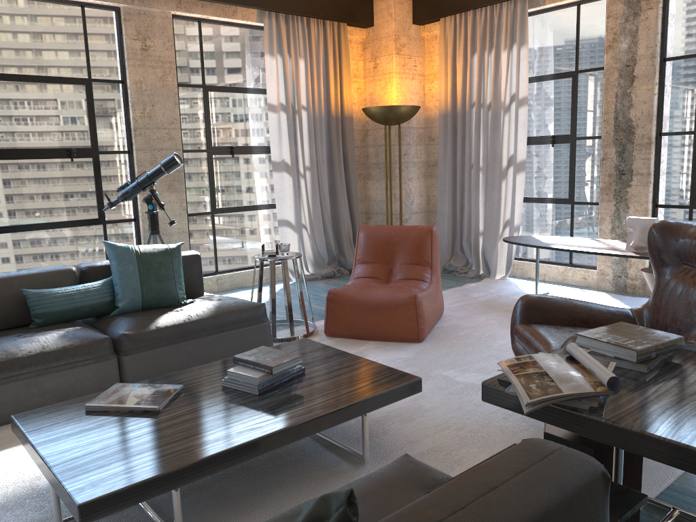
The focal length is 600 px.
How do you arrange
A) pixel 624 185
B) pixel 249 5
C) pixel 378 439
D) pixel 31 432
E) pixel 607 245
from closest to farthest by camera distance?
pixel 31 432, pixel 378 439, pixel 607 245, pixel 624 185, pixel 249 5

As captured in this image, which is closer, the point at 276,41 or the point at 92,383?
the point at 92,383

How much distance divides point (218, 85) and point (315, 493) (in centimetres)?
470

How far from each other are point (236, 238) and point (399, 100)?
244 centimetres

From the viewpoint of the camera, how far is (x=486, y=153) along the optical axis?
20.7 feet

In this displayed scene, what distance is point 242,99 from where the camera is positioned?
625 centimetres

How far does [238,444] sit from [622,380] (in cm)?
132

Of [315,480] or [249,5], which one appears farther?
[249,5]

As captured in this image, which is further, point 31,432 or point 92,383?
point 92,383

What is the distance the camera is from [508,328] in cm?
455

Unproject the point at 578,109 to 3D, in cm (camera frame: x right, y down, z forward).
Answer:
(222, -146, 580)

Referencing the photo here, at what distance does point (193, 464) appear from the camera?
2026mm

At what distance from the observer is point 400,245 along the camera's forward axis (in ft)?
15.8

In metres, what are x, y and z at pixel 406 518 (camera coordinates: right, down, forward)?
(0.10, 0.45, 1.06)

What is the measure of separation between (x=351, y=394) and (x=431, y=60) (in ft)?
17.7

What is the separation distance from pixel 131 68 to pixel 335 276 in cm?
294

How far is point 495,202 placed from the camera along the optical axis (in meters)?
6.23

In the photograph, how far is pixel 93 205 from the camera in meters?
5.40

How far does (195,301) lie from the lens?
4089mm

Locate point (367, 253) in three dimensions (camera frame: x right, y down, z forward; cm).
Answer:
(16, -6, 490)

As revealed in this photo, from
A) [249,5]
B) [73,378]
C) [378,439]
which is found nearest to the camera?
[378,439]

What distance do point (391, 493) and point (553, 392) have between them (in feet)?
1.80

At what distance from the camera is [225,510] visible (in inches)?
89.9
